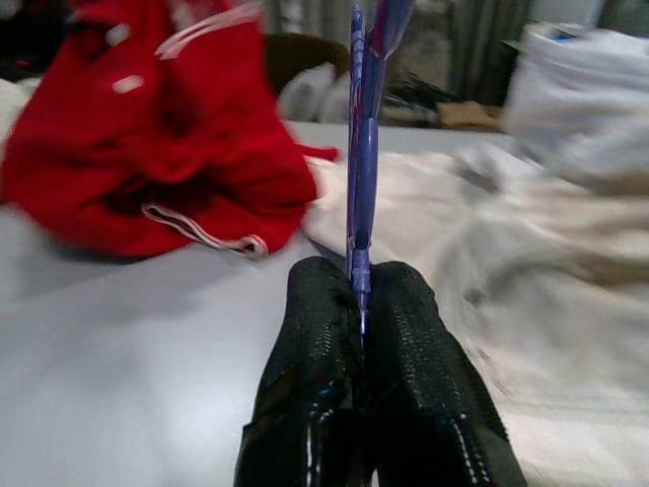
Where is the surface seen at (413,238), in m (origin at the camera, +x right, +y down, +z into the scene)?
(0.072, -0.001, 0.349)

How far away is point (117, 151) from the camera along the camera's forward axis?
0.966ft

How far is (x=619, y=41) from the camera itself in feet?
1.070

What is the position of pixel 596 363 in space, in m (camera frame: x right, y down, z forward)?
(0.121, 0.056, 0.185)

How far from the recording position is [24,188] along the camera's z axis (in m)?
0.295

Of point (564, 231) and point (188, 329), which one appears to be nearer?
point (564, 231)

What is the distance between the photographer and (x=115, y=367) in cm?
25.7

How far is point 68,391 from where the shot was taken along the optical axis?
24.1 centimetres

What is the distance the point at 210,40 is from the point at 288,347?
11.80 inches

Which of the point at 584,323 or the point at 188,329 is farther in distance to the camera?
the point at 188,329

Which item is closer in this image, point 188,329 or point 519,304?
point 519,304

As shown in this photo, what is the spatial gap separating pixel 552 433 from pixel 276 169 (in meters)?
0.269

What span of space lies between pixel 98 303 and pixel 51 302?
0.036 meters

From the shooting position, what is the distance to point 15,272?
34.0 cm

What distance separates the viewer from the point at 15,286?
1.064ft

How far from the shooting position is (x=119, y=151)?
0.967ft

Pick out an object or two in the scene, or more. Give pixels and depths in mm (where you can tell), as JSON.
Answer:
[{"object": "red shirt", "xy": [161, 152], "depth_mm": 309}, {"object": "hanger", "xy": [363, 133]}]

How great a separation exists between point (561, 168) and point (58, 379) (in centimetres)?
33.8
